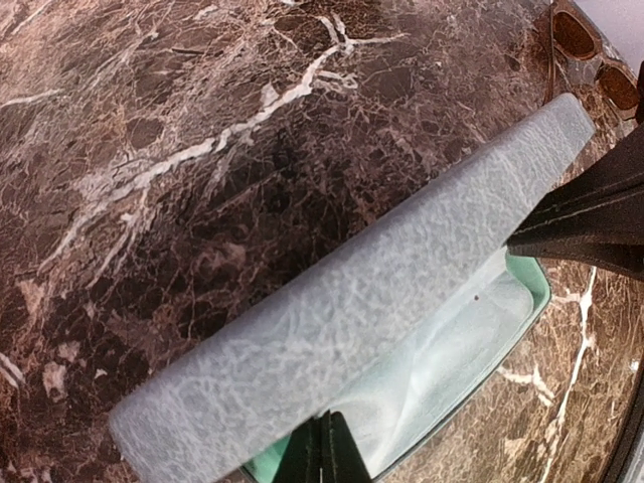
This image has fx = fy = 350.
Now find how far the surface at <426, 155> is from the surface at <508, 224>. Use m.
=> 0.109
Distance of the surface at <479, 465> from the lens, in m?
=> 0.138
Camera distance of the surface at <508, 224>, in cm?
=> 6.3
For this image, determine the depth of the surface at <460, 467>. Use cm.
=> 13.5
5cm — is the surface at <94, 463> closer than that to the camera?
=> No.
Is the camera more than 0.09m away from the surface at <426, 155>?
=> Yes.
